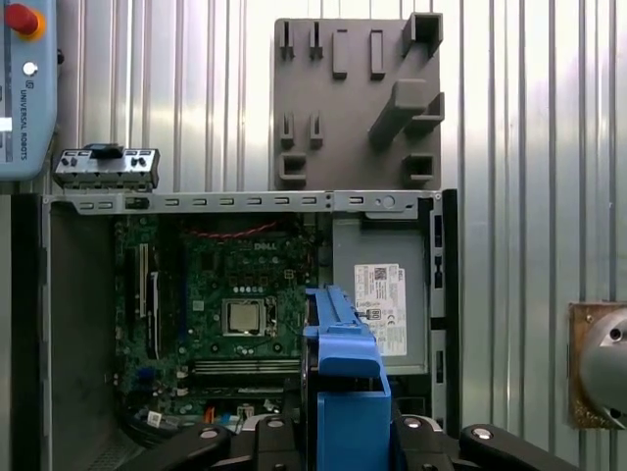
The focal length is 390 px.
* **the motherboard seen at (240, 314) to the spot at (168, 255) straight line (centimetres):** 10.8
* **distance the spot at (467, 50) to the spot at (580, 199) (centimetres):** 24.0
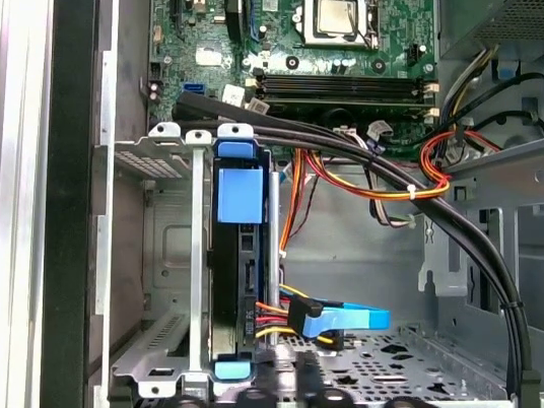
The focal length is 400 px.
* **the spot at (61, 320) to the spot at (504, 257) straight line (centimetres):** 25.1
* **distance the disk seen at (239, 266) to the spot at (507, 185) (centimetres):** 17.8
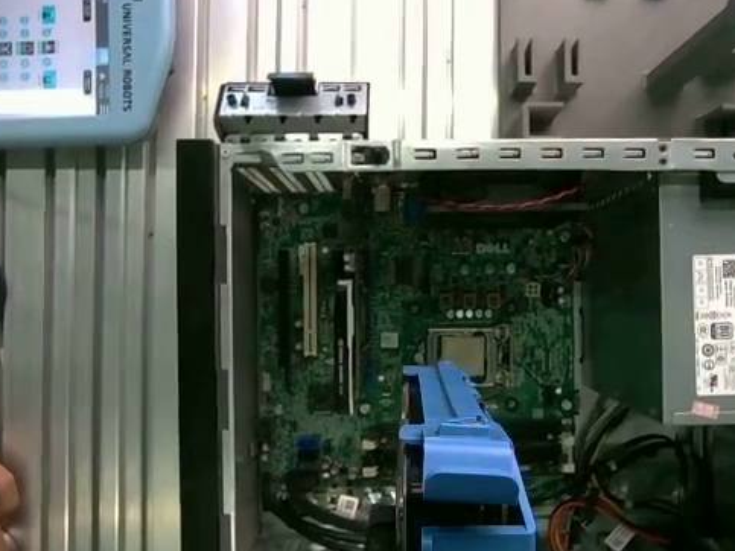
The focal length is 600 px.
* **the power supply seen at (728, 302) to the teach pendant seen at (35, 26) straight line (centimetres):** 51.4
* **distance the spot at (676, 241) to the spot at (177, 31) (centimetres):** 41.1
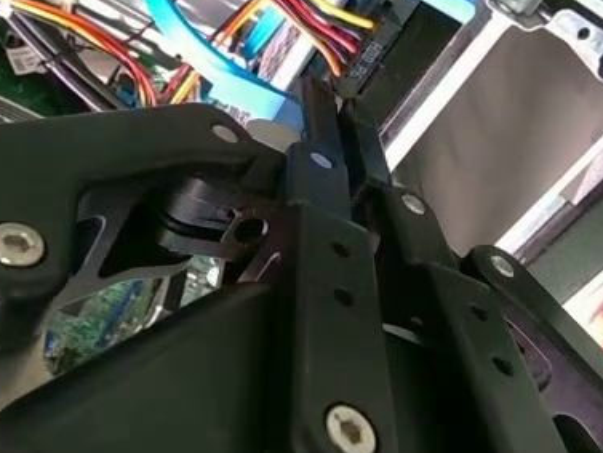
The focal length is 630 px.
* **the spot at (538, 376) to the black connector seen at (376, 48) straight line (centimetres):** 8.7
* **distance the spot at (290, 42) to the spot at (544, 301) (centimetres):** 11.2
